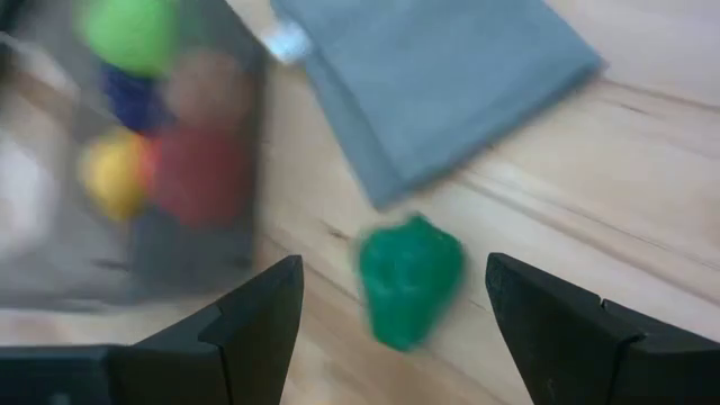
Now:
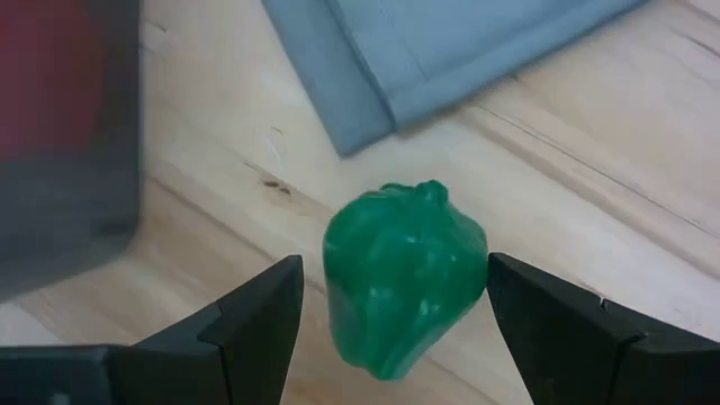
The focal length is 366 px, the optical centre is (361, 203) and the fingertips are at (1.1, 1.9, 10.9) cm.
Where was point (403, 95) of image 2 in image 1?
[408, 165]
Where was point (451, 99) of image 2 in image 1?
[442, 165]
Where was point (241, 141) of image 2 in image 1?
[317, 208]
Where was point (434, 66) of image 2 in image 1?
[428, 145]
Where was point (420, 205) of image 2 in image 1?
[407, 230]
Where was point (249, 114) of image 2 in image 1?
[323, 191]
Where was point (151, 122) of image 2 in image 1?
[268, 202]
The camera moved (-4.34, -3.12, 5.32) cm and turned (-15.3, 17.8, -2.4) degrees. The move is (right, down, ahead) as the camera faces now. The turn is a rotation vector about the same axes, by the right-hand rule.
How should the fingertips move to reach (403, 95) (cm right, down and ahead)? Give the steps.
Same point in image 1: (408, 165)
Lens distortion: small
Without the rotation = (408, 165) rotated by (15.3, -17.8, 2.4) degrees = (296, 59)
Parallax in x = 296 - 403 = -107 px
Pixels from centre = 296 - 361 = -65 px
Depth = (focal length * move right - pixels from centre * move ahead) / parallax = (366 * (-4.34) - (-65) * 5.32) / (-107) = (-1588.44 - (-345.8)) / (-107) = -1242.64 / (-107) = 11.6 cm
Right of the camera = (x - centre x) * depth / focal length = (403 - 361) * 11.6 / 366 = 1.3 cm
Down from the camera = (y - centre y) * depth / focal length = (95 - 203) * 11.6 / 366 = -3.4 cm
Offset = (right, down, depth) - fingertips = (1.3, -3.4, 11.6) - (1.1, 1.9, 10.9) = (0.2, -5.3, 0.7) cm
Would closing now pinch that exact spot? no
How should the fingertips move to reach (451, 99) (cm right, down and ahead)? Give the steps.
Same point in image 1: (442, 165)
Lens distortion: small
Without the rotation = (442, 165) rotated by (15.3, -17.8, 2.4) degrees = (331, 63)
Parallax in x = 331 - 451 = -120 px
Pixels from centre = 331 - 361 = -30 px
Depth = (focal length * move right - pixels from centre * move ahead) / parallax = (366 * (-4.34) - (-30) * 5.32) / (-120) = (-1588.44 - (-159.6)) / (-120) = -1428.84 / (-120) = 11.9 cm
Right of the camera = (x - centre x) * depth / focal length = (451 - 361) * 11.9 / 366 = 2.9 cm
Down from the camera = (y - centre y) * depth / focal length = (99 - 203) * 11.9 / 366 = -3.4 cm
Offset = (right, down, depth) - fingertips = (2.9, -3.4, 11.9) - (1.1, 1.9, 10.9) = (1.8, -5.3, 1.0) cm
Would closing now pinch that exact spot? no
